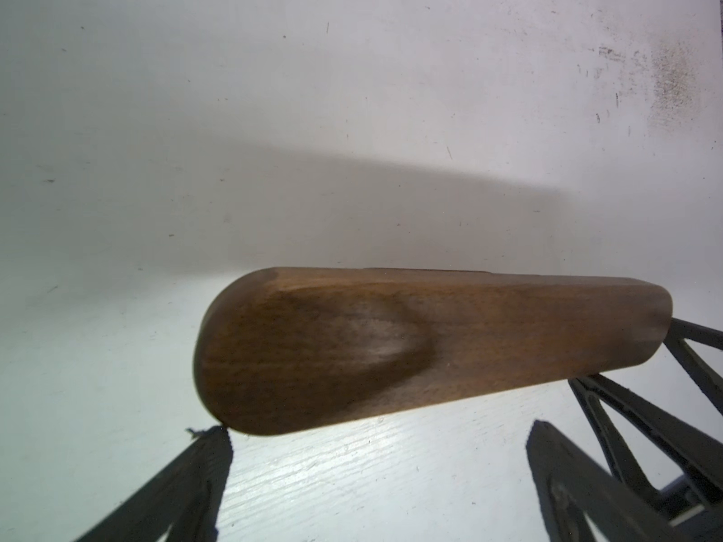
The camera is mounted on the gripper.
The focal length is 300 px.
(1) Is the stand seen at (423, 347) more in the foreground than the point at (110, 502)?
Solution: Yes.
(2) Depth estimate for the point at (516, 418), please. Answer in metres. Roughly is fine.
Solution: About 0.24 metres.
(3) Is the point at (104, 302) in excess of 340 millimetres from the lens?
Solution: No.
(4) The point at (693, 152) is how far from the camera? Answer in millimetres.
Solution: About 349 millimetres.
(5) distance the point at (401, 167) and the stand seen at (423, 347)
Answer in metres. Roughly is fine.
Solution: About 0.13 metres.
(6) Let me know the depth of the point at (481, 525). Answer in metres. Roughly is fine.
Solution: About 0.23 metres.
